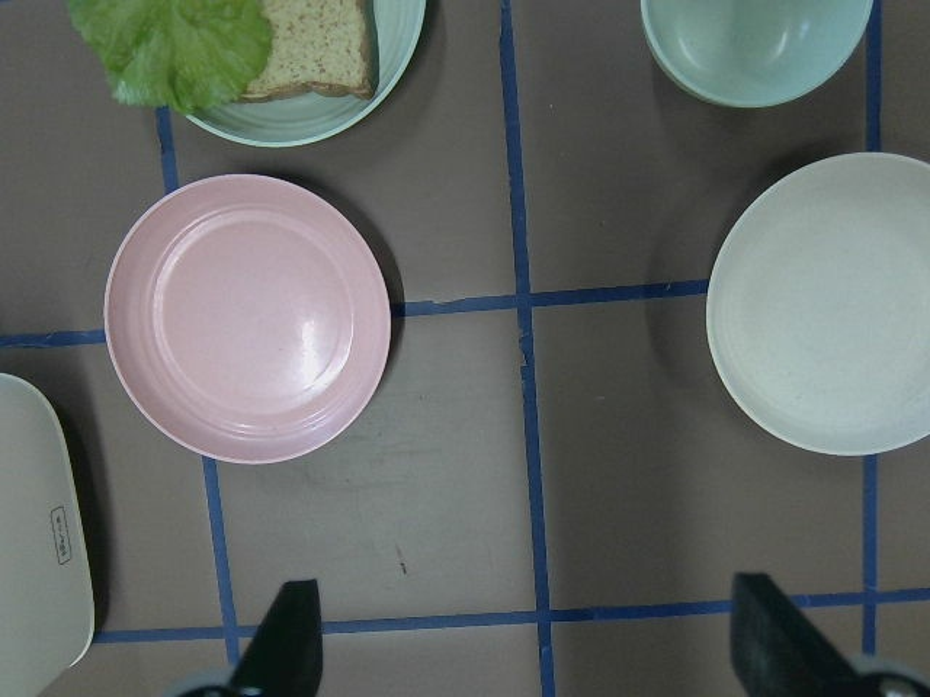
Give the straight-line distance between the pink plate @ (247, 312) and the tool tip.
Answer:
377 mm
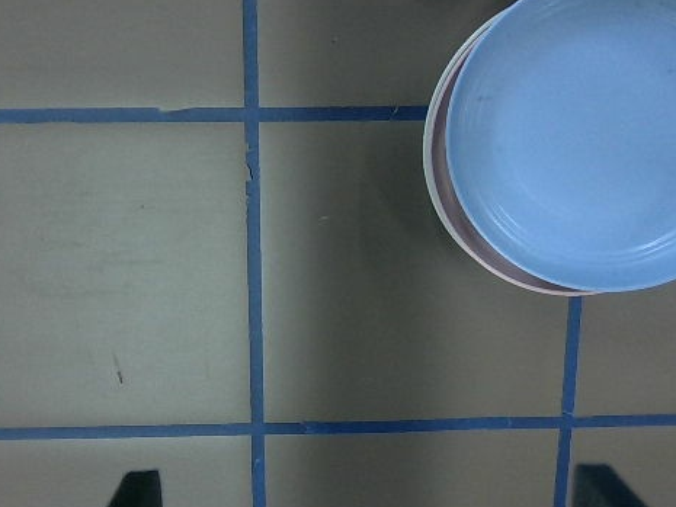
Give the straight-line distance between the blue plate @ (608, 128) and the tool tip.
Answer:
358 mm
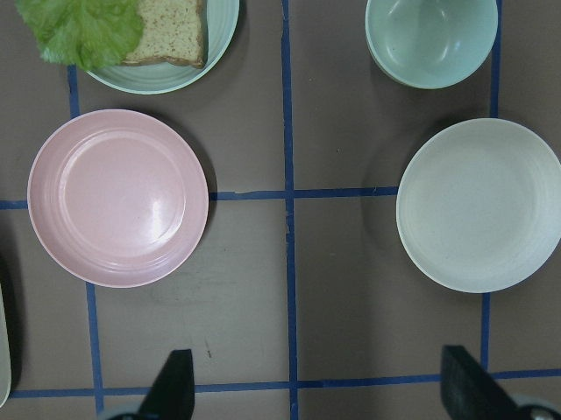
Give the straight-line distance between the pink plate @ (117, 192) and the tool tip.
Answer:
382 mm
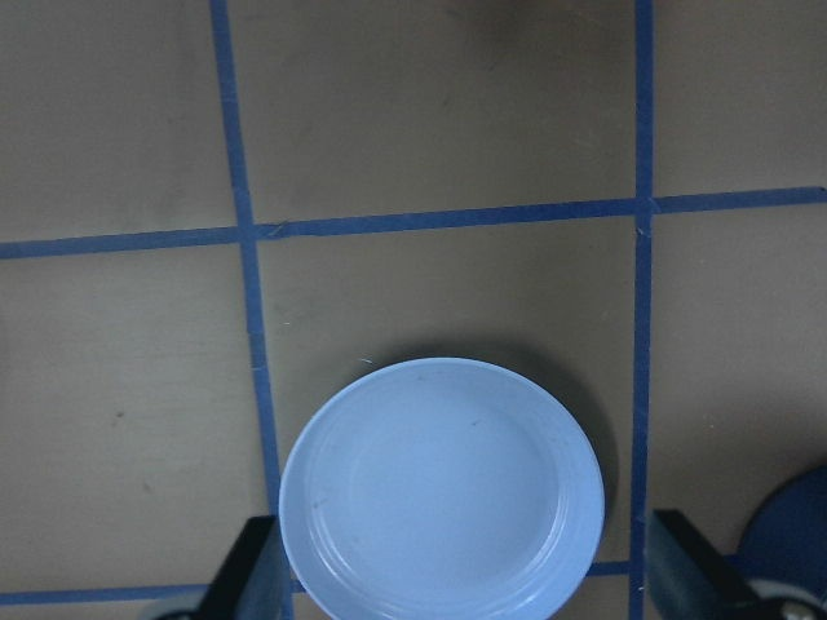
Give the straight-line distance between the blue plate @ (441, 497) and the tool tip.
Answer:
238 mm
